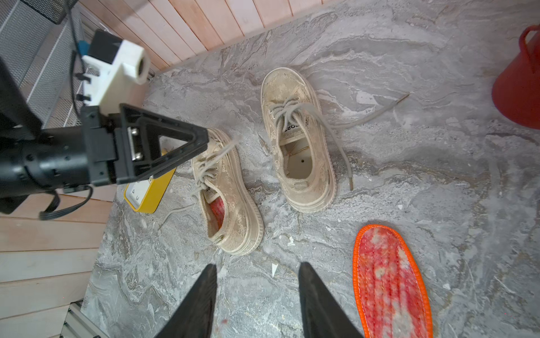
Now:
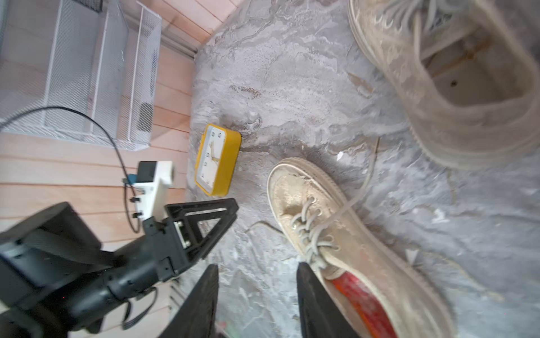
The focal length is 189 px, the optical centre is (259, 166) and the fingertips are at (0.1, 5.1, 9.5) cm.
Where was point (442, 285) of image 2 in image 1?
[286, 288]
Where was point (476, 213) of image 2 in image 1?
[307, 240]
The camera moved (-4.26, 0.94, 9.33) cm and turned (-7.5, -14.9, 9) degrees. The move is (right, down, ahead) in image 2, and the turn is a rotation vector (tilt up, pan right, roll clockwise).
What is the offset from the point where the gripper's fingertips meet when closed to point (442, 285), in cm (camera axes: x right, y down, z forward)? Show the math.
Same point in image 1: (286, 288)
Lens distortion: small
Corrected for the turn = (286, 288) rotated by (7.5, 14.9, -9) degrees = (353, 255)
Shift in x = 353 - 442 = -89 px
Pixels from centre = 353 - 259 = 94 px
Depth = (focal length * move right - pixels from centre * move ahead) / shift = (189 * (-4.26) - 94 * 9.33) / (-89) = (-805.14 - 877.02) / (-89) = -1682.16 / (-89) = 18.9 cm
Right of the camera ≈ 18.4 cm
Down from the camera ≈ 11.1 cm
From the fingertips = (right, down, depth) - fingertips = (18.4, 11.1, 18.9) - (0.1, 5.1, 9.5) = (18.3, 6.0, 9.4) cm
Is that point where the fingertips would close? no
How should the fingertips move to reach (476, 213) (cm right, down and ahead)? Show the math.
Same point in image 1: (307, 240)
Lens distortion: small
Corrected for the turn = (307, 240) rotated by (7.5, 14.9, -9) degrees = (371, 206)
Shift in x = 371 - 476 = -105 px
Pixels from centre = 371 - 259 = 112 px
Depth = (focal length * move right - pixels from centre * move ahead) / shift = (189 * (-4.26) - 112 * 9.33) / (-105) = (-805.14 - 1044.96) / (-105) = -1850.1 / (-105) = 17.6 cm
Right of the camera ≈ 20.3 cm
Down from the camera ≈ 4.0 cm
From the fingertips = (right, down, depth) - fingertips = (20.3, 4.0, 17.6) - (0.1, 5.1, 9.5) = (20.2, -1.1, 8.1) cm
Is that point where the fingertips would close? no
